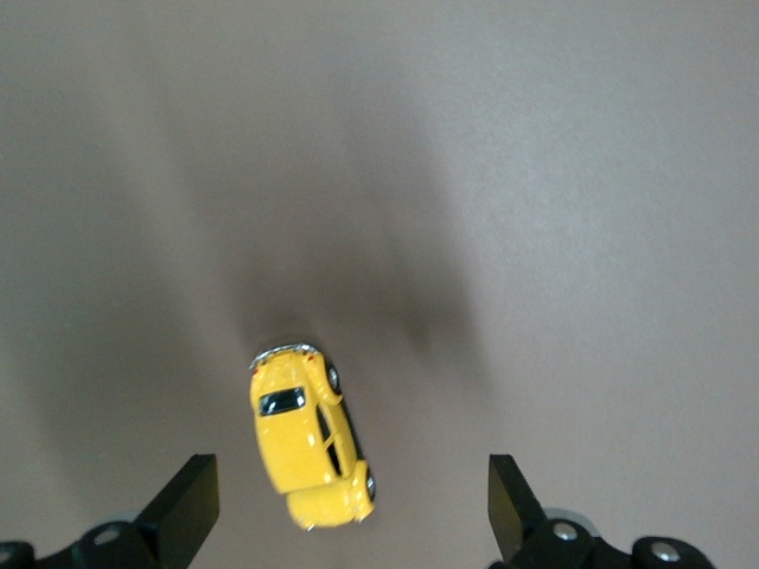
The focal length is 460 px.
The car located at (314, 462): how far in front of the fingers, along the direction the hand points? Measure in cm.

6.7 cm

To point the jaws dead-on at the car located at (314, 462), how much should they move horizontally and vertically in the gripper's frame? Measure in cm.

2.5 cm to the left; 3.2 cm down

